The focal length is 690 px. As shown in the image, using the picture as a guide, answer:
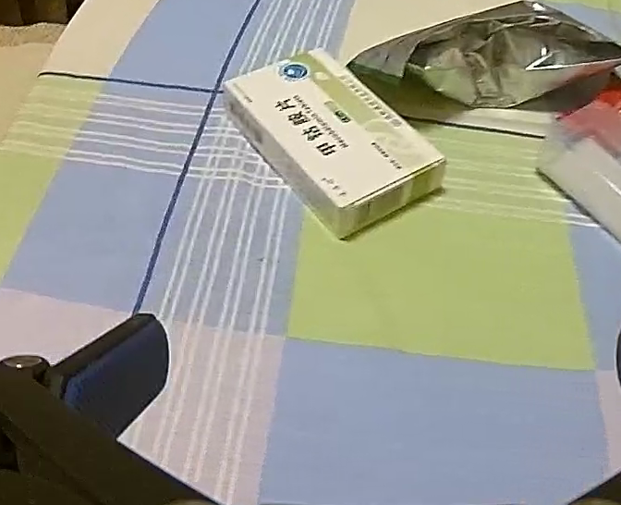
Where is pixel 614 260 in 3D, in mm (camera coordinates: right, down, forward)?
(164, 7, 350)

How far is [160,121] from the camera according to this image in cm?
41.0

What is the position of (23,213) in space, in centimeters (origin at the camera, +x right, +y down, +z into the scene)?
(-15.9, -1.7, 35.9)

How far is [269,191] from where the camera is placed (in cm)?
37.7

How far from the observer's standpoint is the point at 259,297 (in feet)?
1.089

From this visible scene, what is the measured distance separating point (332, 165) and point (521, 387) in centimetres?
14.8

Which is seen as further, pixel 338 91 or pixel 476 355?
pixel 338 91

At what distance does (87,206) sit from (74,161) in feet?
0.124

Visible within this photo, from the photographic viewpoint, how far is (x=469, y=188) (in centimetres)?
38.3

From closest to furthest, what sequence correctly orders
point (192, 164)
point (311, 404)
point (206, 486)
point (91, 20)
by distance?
point (206, 486) → point (311, 404) → point (192, 164) → point (91, 20)

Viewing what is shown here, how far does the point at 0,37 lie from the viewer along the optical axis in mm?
924

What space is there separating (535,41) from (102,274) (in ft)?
0.957

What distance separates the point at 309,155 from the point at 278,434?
148mm

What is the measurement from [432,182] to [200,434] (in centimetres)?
18.4

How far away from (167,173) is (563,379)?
23.7 centimetres

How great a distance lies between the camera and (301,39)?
46.7cm

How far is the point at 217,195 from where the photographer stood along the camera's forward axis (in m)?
0.373

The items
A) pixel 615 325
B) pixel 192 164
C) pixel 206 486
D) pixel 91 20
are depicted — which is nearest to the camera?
pixel 206 486

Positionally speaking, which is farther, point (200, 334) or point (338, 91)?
point (338, 91)

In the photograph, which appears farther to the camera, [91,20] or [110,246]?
[91,20]

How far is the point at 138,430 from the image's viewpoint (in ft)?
0.932

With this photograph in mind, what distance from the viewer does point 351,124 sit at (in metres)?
0.376

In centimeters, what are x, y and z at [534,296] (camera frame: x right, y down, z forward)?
(11.1, 2.4, 33.4)
